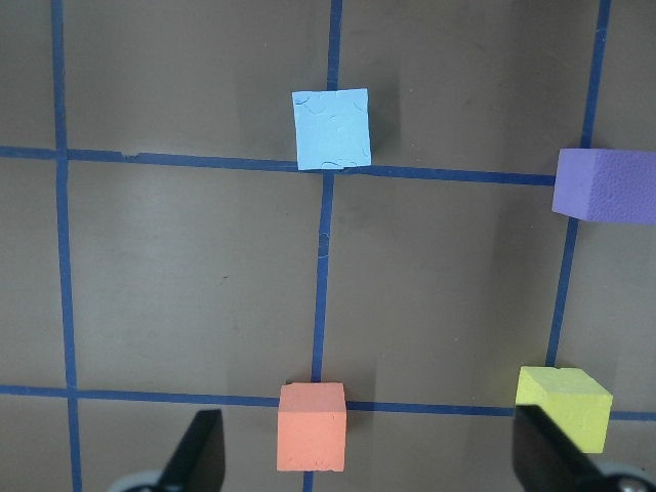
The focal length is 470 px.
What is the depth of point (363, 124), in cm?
37.8
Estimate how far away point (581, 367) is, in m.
0.488
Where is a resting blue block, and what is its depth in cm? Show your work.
Pixel: (331, 118)
Endpoints: (329, 92), (333, 168)
Apparent size = √((333 - 329)² + (168 - 92)²) = 76 px
Actual size ≈ 6.0 cm
Distance = focal length × actual size / apparent size = 470 × 6.0 / 76 = 37.1 cm
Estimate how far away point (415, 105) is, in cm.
43.3
